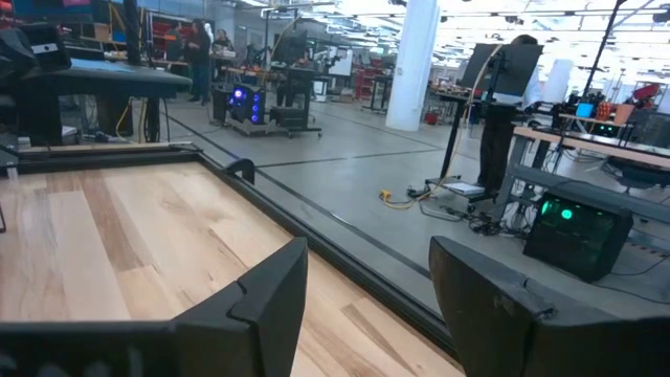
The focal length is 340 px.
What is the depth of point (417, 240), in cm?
268.2
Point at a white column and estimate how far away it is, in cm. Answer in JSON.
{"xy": [422, 19], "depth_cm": 500.8}
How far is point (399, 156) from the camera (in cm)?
509.0
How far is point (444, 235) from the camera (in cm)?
283.5
